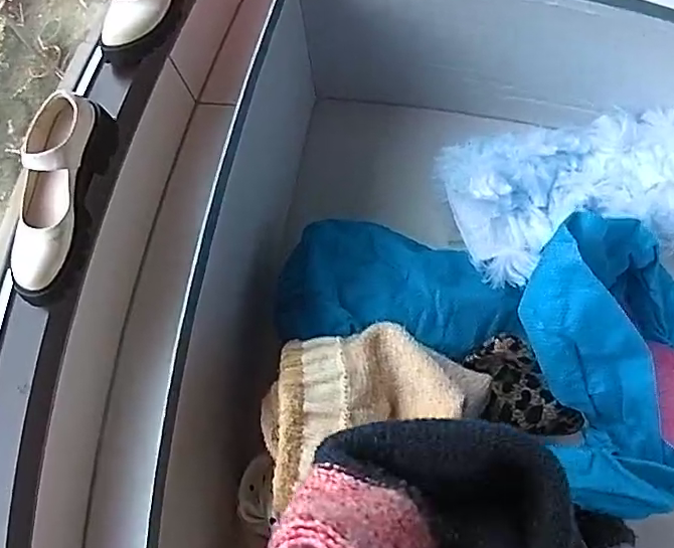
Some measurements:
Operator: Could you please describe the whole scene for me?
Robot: A large, open, pale-sided container holds a loose pile of fabric items in several colours and textures. Outside it on the left, light-coloured shoes with dark soles rest on a narrow ledge. A patch of rough ground is visible in the top left corner.
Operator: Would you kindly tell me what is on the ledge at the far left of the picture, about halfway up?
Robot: It is a cream-coloured shoe with a strap and a thick black sole.
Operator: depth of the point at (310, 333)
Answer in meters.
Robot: 0.220 metres.
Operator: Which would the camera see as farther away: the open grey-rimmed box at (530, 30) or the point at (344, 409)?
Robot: The open grey-rimmed box at (530, 30).
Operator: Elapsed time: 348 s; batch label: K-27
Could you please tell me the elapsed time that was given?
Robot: 348 s
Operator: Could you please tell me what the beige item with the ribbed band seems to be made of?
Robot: It seems to be made of a soft knitted fabric.
